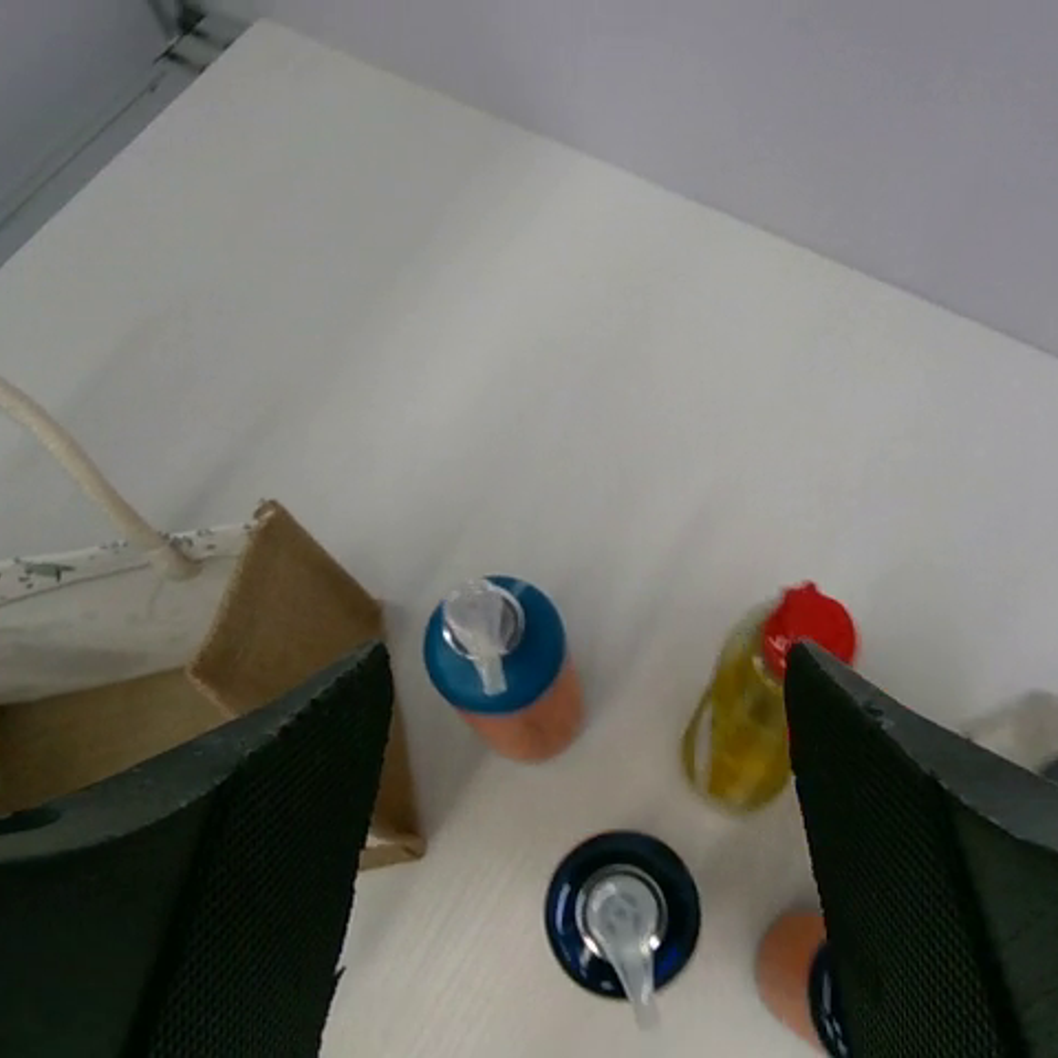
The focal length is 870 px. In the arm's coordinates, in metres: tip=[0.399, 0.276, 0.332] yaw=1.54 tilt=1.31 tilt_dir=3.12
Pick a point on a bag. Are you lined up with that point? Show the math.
Bag: pixel (56, 671)
Going straight down, the gripper lands at: (602, 842)
Gap right in the image: about -0.268 m
Gap up in the image: about 0.074 m
Image right, in the arm's axes = (cos(yaw), sin(yaw)) = (cos(1.54), sin(1.54)) = (0.031, 1.000)
Image up, in the arm's axes = (-sin(yaw), cos(yaw)) = (-1.000, 0.031)
Move = gap right * image right + gap up * image up = -0.268 * (0.031, 1.000) + 0.074 * (-1.000, 0.031) = (-0.082, -0.266) m
Goal = tip + move = (0.399, 0.276) + (-0.082, -0.266) = (0.317, 0.010) m
Length of the move = sqrt((-0.082)^2 + (-0.266)^2) = 0.278 m
Lined up (within 0.02 m)? 0.278 >= 0.02, so no
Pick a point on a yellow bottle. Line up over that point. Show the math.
Yellow bottle: pixel (735, 737)
Going straight down, the gripper lands at: (602, 842)
Gap right in the image: about 0.051 m
Gap up in the image: about 0.024 m
Image right, in the arm's axes = (cos(yaw), sin(yaw)) = (cos(1.54), sin(1.54)) = (0.031, 1.000)
Image up, in the arm's axes = (-sin(yaw), cos(yaw)) = (-1.000, 0.031)
Move = gap right * image right + gap up * image up = 0.051 * (0.031, 1.000) + 0.024 * (-1.000, 0.031) = (-0.022, 0.052) m
Goal = tip + move = (0.399, 0.276) + (-0.022, 0.052) = (0.377, 0.328) m
Length of the move = sqrt((-0.022)^2 + 0.052^2) = 0.056 m
Already lined up (within 0.02 m)? 0.056 >= 0.02, so no
